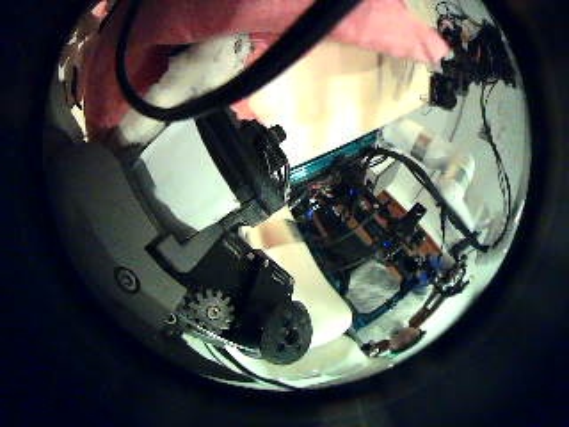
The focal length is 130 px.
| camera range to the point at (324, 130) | 23.6 cm |
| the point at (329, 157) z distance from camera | 34.7 cm |
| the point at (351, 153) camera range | 38.0 cm |
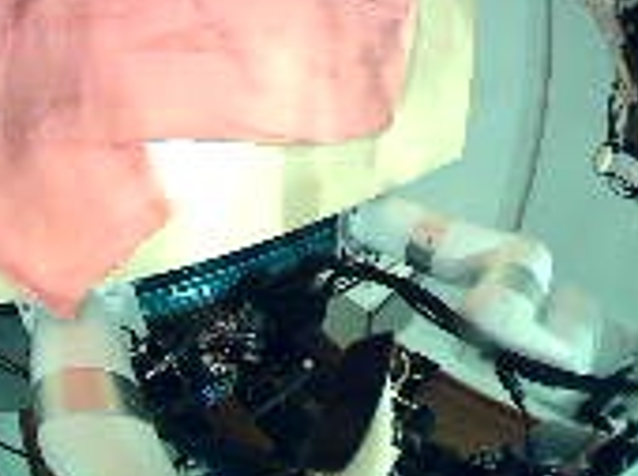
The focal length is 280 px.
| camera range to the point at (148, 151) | 20.3 cm |
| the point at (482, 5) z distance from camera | 73.3 cm |
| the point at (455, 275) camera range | 39.1 cm |
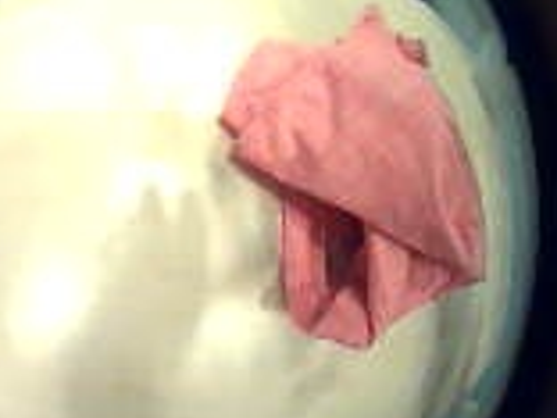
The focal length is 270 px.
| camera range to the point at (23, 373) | 12.9 cm |
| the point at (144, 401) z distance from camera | 17.8 cm |
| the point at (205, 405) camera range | 20.2 cm |
